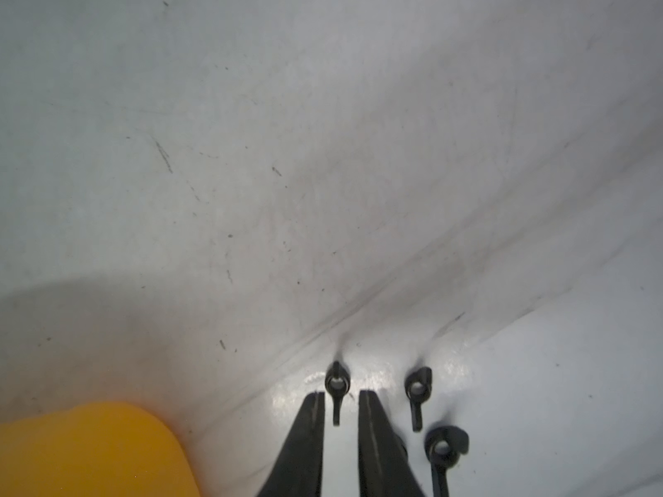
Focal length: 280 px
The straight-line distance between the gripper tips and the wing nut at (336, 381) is 3.4 centimeters.
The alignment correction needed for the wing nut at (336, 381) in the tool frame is 0.4 centimeters to the left and 2.1 centimeters down.
